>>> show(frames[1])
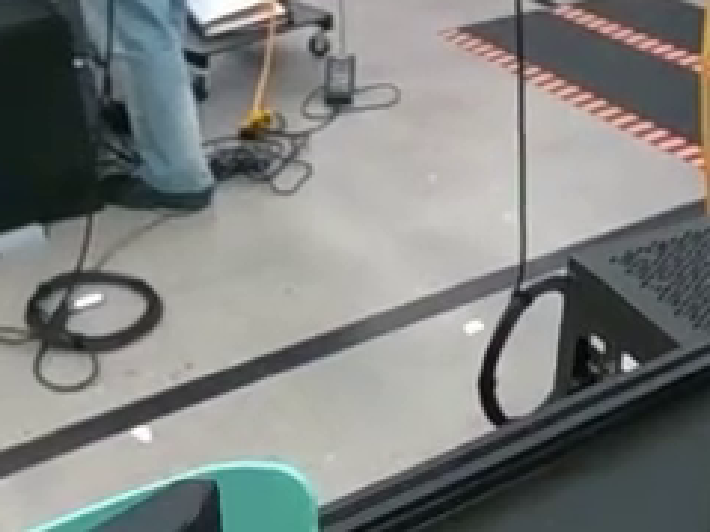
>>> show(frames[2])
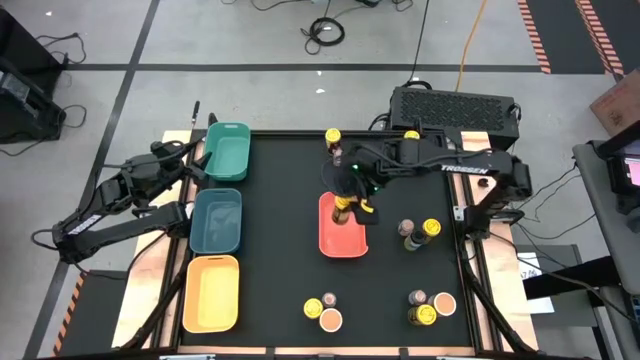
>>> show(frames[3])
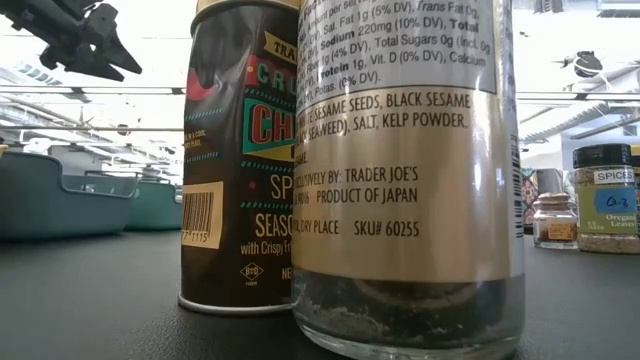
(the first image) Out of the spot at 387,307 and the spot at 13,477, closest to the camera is the spot at 13,477.
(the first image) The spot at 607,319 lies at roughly 1.14 meters from the camera.
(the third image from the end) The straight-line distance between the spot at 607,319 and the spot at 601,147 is 1.73 meters.
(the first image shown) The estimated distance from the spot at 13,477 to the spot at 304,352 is 0.62 meters.
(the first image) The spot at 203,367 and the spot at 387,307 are 0.43 meters apart.
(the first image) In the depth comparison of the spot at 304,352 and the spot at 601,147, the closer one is the spot at 304,352.
